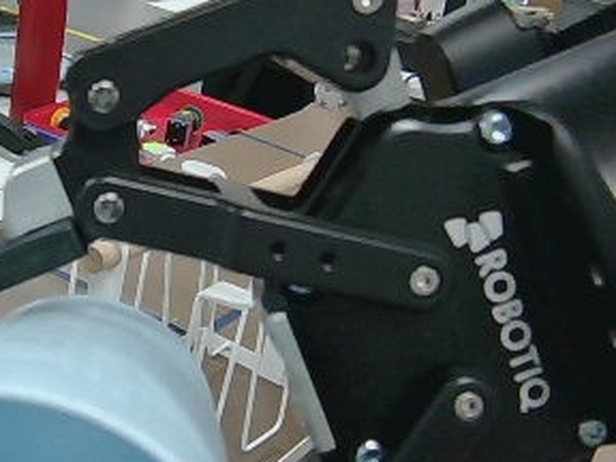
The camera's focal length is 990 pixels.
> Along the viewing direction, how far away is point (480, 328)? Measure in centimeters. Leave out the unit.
18.9
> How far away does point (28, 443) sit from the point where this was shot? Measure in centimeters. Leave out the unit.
20.6
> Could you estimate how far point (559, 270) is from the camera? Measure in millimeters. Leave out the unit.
186
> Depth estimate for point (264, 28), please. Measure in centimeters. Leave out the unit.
17.0
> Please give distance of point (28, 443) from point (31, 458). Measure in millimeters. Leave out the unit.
3
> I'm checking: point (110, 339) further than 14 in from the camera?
no
